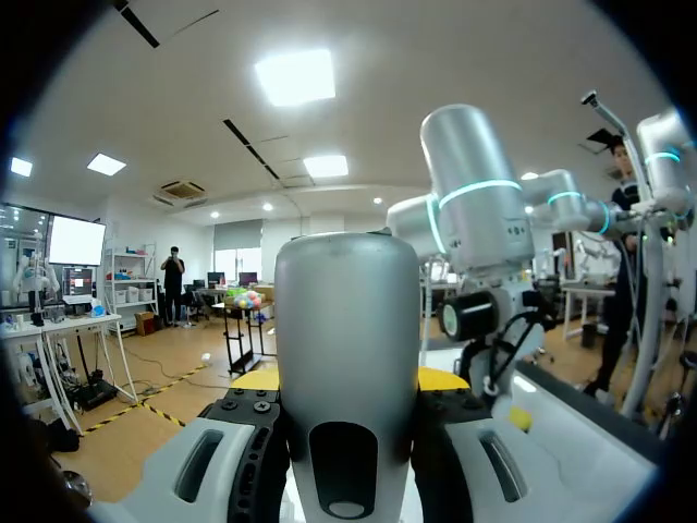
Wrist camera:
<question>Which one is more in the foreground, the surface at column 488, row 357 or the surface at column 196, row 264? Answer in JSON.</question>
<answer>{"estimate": "surface at column 488, row 357"}</answer>
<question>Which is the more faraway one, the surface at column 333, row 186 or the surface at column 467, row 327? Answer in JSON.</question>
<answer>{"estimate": "surface at column 333, row 186"}</answer>
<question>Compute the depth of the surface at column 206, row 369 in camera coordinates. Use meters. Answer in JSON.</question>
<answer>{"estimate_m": 2.00}</answer>
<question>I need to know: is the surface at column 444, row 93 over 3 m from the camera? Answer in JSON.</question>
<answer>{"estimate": false}</answer>
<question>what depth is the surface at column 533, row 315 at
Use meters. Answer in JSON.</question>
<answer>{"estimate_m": 0.15}</answer>
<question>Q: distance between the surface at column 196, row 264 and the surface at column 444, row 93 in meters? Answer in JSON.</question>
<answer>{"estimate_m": 5.86}</answer>
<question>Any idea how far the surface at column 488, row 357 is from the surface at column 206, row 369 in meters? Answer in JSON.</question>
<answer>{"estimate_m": 2.73}</answer>
